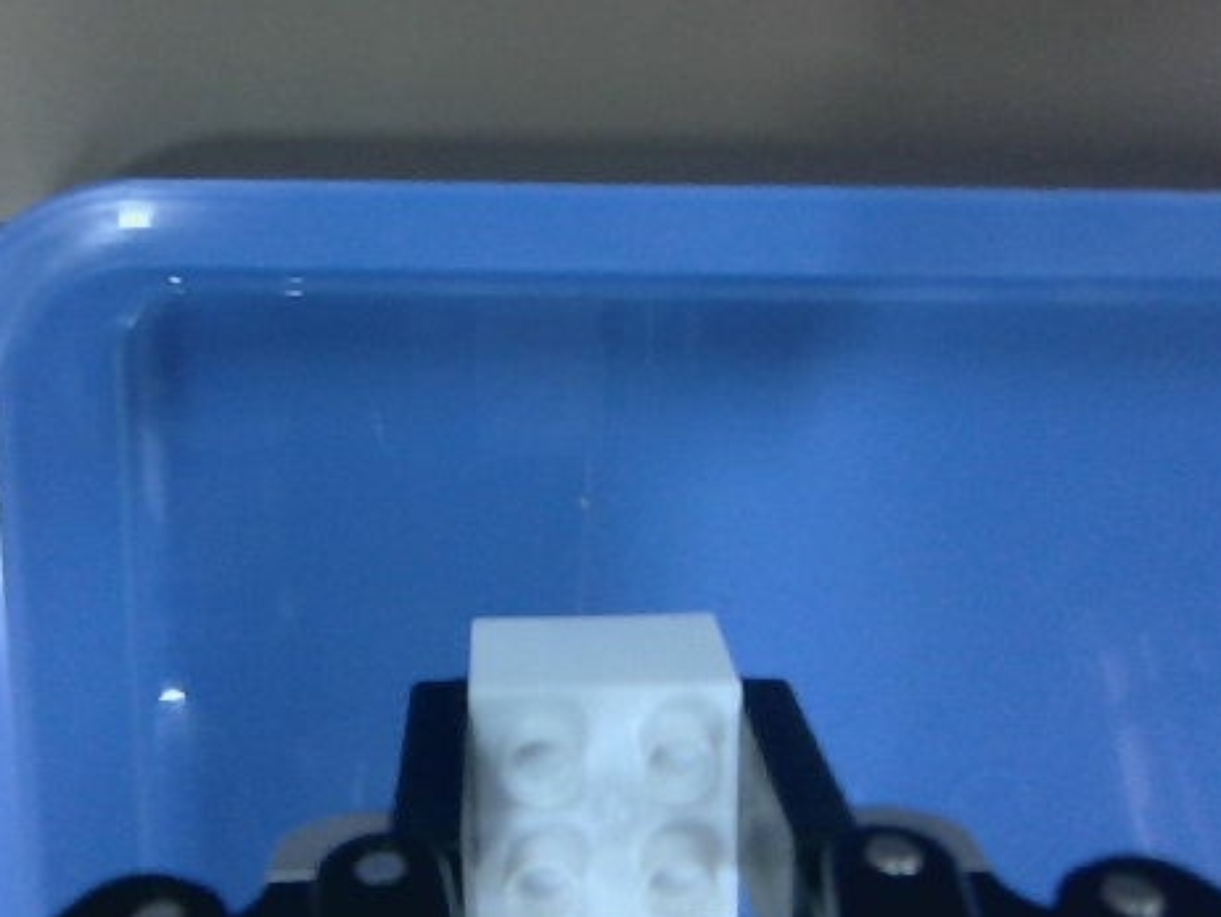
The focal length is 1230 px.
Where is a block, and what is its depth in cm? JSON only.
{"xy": [598, 815], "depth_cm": 14.0}
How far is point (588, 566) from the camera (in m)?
0.239
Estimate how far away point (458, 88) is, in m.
0.219
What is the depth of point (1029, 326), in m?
0.229
